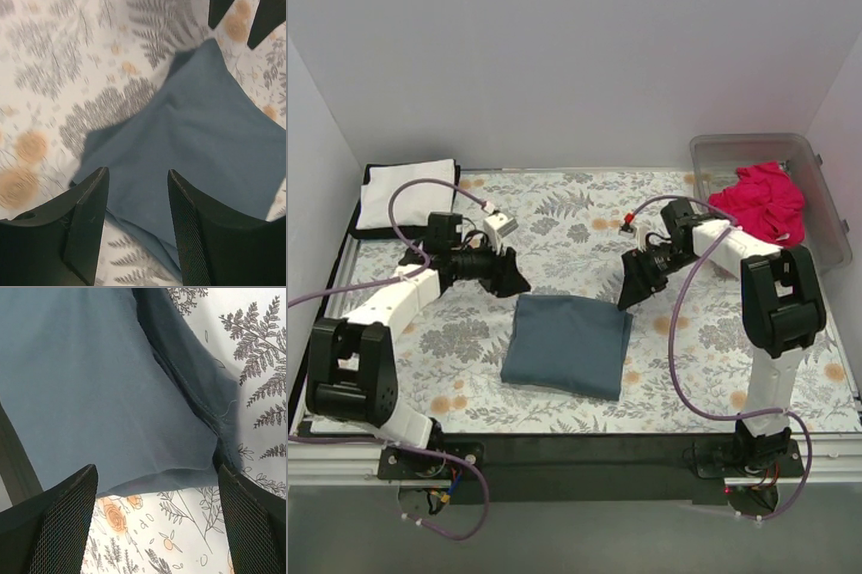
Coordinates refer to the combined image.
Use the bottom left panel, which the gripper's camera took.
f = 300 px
1. How far does the camera sit from the blue t-shirt seen at (67, 358)?
213 mm
2. If you want to line up with the blue t-shirt seen at (67, 358), is it a left or a right move?
Left
